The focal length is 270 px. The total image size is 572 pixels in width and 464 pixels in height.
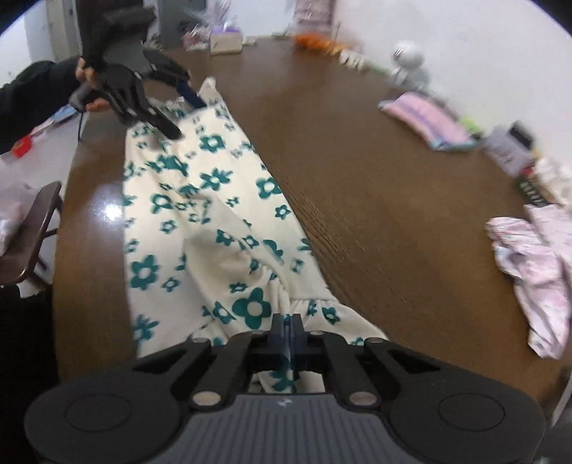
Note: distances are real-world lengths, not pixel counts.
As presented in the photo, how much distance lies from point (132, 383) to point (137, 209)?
0.798 feet

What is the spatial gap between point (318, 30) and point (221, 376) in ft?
3.435

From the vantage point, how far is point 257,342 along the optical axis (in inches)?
3.84

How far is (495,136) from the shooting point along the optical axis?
363 millimetres

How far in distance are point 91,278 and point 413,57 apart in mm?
732

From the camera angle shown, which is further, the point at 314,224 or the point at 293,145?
the point at 293,145

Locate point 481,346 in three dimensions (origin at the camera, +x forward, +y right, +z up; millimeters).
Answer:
(192, 184, -83)

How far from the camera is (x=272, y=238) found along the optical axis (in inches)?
9.44

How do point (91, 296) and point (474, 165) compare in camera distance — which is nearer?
point (91, 296)

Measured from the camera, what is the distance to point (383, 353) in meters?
0.080

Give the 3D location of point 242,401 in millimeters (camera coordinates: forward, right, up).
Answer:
(57, -10, -34)

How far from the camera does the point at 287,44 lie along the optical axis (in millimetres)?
711

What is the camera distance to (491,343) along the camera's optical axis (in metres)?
0.193

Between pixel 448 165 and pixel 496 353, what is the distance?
0.948 ft

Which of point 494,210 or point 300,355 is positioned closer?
point 300,355

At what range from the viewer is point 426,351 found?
19.1 centimetres

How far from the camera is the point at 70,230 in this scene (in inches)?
9.32

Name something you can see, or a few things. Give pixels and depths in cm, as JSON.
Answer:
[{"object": "floral garment", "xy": [214, 221], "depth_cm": 24.2}, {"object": "table", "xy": [375, 200], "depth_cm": 28.1}]
